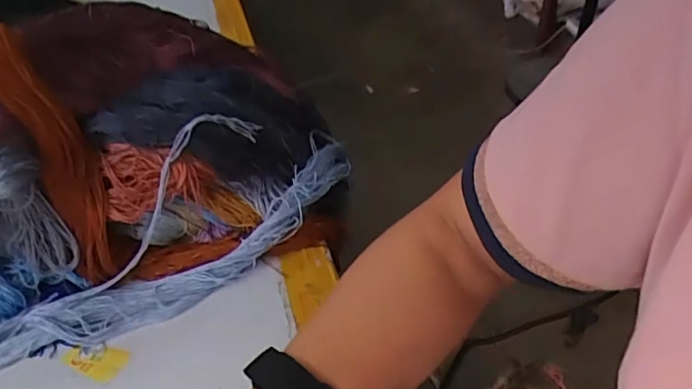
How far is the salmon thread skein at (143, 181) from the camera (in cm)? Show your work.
Edge pixels: (103, 175), (216, 175)
Actual span ≈ 9.2 cm
Apparent span = 216 − 103 = 113 px
Focal length ≈ 560 px
Distance = focal length × actual span ÷ apparent span = 560 × 9.2 ÷ 113 = 45.6 cm
